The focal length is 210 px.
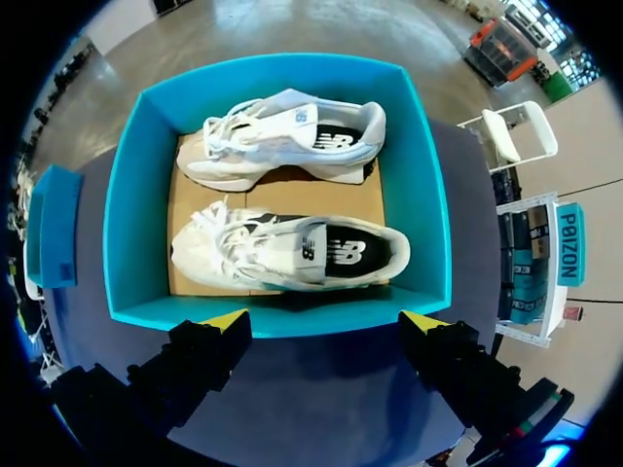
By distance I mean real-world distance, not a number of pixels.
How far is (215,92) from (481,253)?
0.550 metres

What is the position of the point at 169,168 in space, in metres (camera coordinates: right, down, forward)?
(-0.264, -0.120, 0.260)

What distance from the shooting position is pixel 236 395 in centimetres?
25.8

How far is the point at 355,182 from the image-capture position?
0.970ft

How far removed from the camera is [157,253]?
23.1 centimetres

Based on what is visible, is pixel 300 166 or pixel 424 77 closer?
pixel 300 166

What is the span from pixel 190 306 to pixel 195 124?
11.17 inches

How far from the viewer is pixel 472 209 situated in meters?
0.343

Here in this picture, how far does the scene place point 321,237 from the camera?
0.612 ft

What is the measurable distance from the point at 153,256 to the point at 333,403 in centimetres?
38.2

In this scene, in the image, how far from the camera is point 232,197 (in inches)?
11.00

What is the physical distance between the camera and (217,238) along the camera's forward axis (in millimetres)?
186

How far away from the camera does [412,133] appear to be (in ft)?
0.668

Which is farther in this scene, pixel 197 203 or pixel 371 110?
pixel 197 203

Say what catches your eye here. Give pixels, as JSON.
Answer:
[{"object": "rectangular teal shoebox", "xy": [131, 215]}]

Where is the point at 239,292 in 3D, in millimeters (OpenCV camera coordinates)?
(-123, 77, 271)

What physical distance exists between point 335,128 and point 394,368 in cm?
40.3

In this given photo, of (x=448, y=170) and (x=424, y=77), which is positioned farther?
(x=424, y=77)
